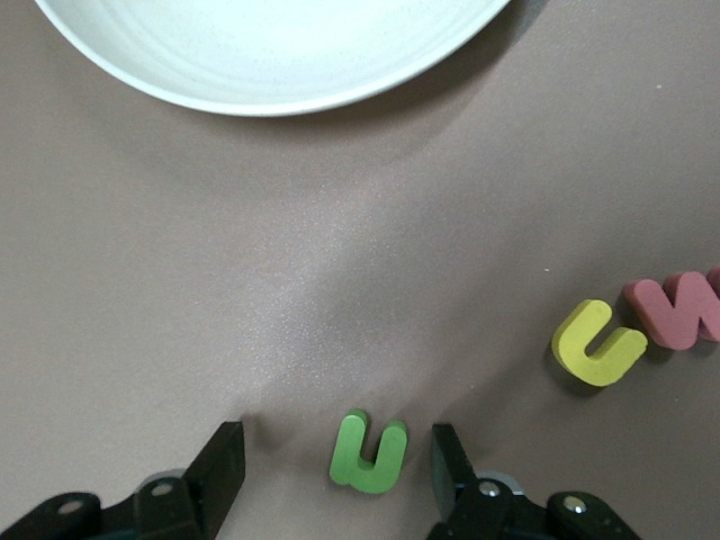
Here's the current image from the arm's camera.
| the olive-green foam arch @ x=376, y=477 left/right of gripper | right |
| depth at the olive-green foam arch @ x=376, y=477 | 5.7 inches |
